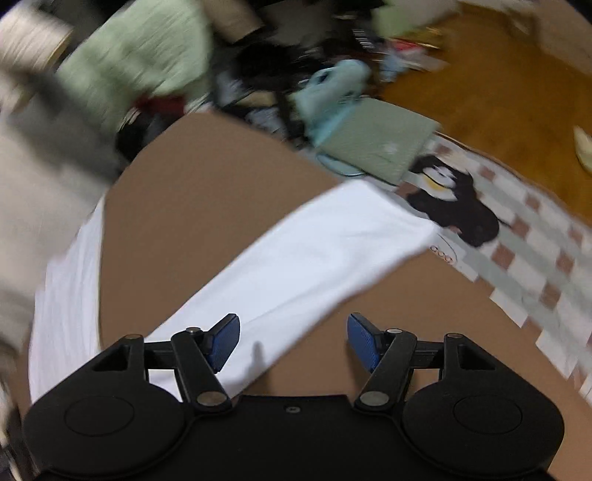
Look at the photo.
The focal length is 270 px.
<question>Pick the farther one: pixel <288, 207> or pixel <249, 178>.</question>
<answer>Probably pixel <249, 178>.</answer>
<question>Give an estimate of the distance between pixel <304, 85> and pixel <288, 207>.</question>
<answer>My estimate is 32.1 inches.</answer>
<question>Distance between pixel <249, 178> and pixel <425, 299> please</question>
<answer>I get 9.5 inches.</answer>
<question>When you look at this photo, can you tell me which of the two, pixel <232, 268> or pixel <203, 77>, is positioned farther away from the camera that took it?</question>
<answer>Pixel <203, 77> is farther.</answer>
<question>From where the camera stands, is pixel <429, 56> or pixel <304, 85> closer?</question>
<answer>Closer: pixel <304, 85></answer>
